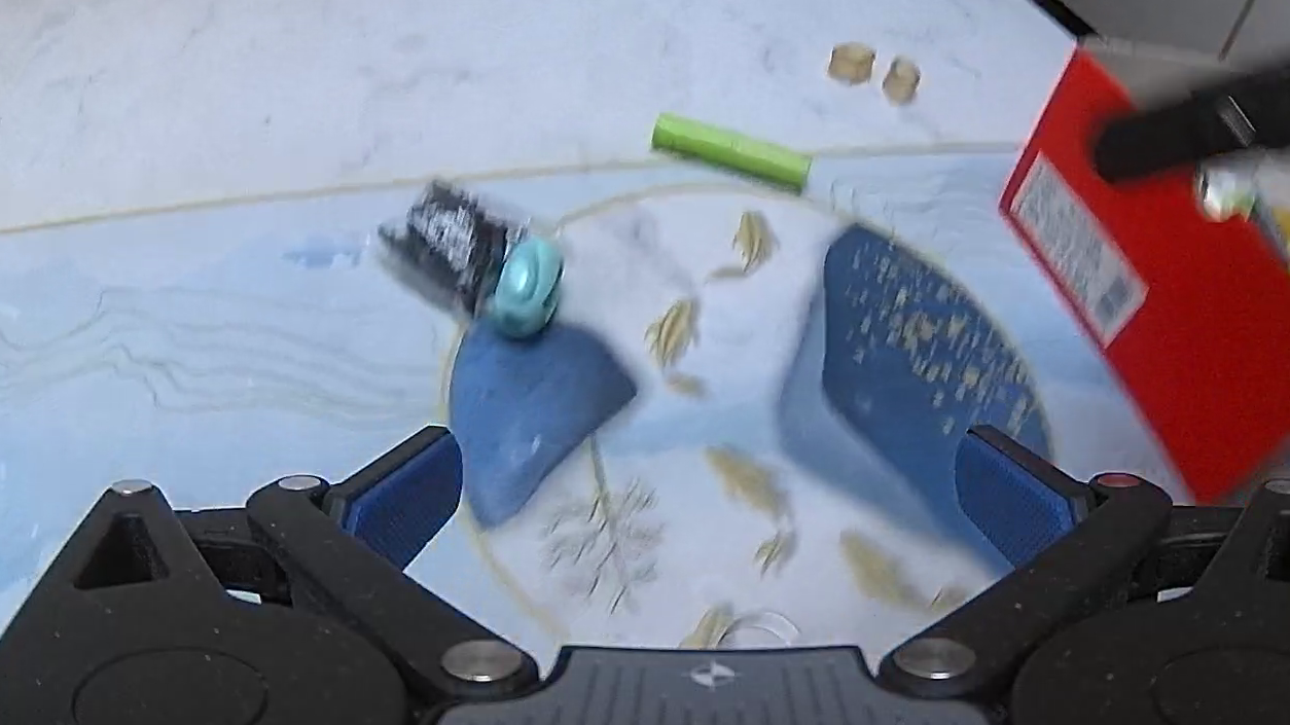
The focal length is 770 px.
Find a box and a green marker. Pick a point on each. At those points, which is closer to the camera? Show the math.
Box: at (1194, 309), depth ≈ 28.9 cm
Green marker: at (731, 151), depth ≈ 38.5 cm
Compare the depths: 28.9 < 38.5
Answer: box
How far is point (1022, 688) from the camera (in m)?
0.053
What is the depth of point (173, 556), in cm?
6.6
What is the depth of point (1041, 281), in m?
0.378
